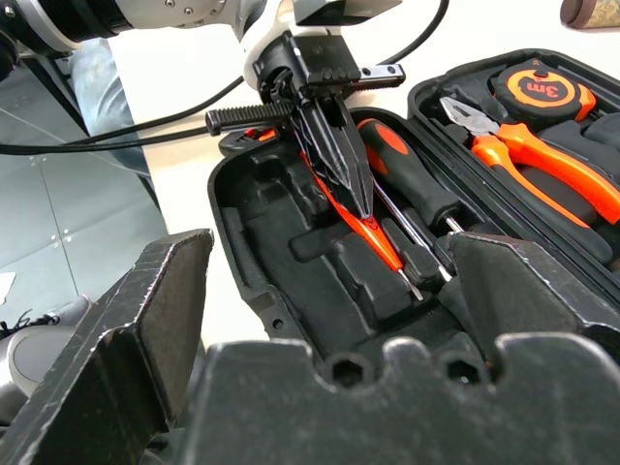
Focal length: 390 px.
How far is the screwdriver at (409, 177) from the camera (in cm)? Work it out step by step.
True span ≈ 2.1 cm
Opposite edges: (398, 190), (422, 165)
Span in pixels = sqrt((422 - 398)^2 + (190 - 165)^2) = 35 px
Distance from the camera = focal length * true span / span in pixels = 390 * 2.1 / 35 = 23.4 cm
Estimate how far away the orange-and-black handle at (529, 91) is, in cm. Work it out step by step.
True span ≈ 6.2 cm
Opposite edges: (500, 74), (579, 120)
Span in pixels = sqrt((579 - 500)^2 + (120 - 74)^2) = 91 px
Distance from the camera = focal length * true span / span in pixels = 390 * 6.2 / 91 = 26.6 cm
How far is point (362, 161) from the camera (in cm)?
21.3
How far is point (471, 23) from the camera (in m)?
0.38
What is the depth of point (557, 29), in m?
0.36
